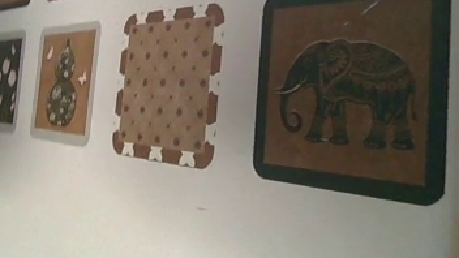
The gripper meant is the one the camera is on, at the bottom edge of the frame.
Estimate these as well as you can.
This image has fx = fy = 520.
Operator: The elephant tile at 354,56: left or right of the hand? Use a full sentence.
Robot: Horizontally, the elephant tile at 354,56 is offset from the gripper to the right.
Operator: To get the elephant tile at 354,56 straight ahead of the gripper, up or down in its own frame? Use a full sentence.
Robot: In the gripper's own frame, pointing straight at the elephant tile at 354,56 requires the gripper to move up.
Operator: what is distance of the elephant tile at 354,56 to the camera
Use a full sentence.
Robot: Measured from the camera, the elephant tile at 354,56 is 10.5 cm away.
